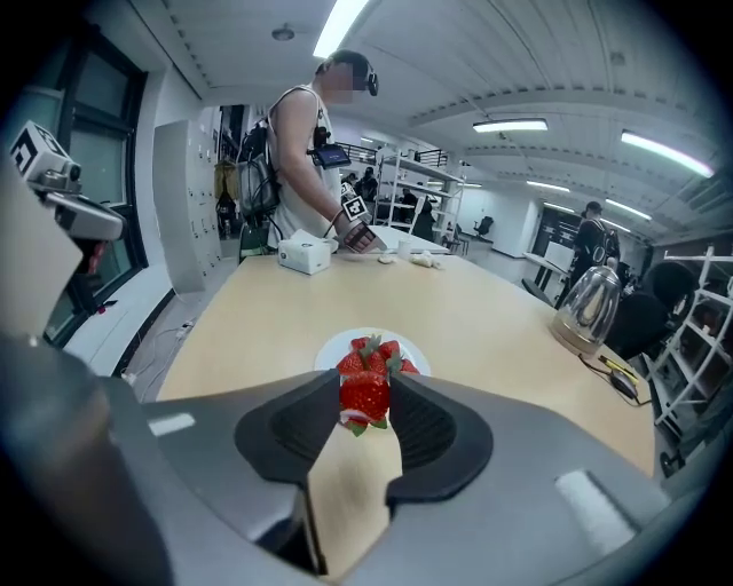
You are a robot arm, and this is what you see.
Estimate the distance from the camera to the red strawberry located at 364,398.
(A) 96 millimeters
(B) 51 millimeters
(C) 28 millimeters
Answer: (A) 96 millimeters
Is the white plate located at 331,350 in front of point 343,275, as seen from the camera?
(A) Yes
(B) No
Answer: (A) Yes
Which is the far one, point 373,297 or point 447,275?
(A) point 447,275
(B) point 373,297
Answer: (A) point 447,275
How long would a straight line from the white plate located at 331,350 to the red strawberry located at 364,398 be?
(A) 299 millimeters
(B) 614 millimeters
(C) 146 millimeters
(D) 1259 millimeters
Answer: (C) 146 millimeters
